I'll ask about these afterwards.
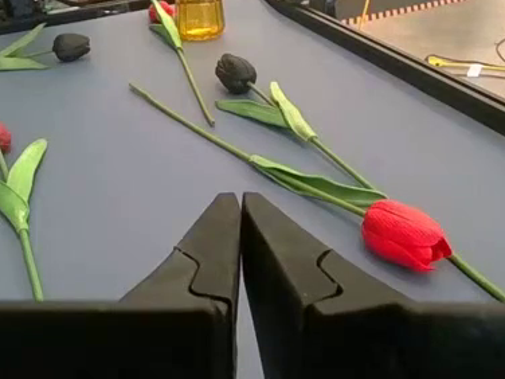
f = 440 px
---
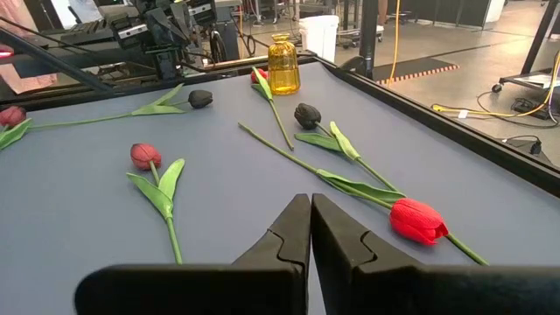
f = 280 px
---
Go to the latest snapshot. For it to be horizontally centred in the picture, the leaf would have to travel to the right.
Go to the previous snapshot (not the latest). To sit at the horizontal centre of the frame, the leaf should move right.
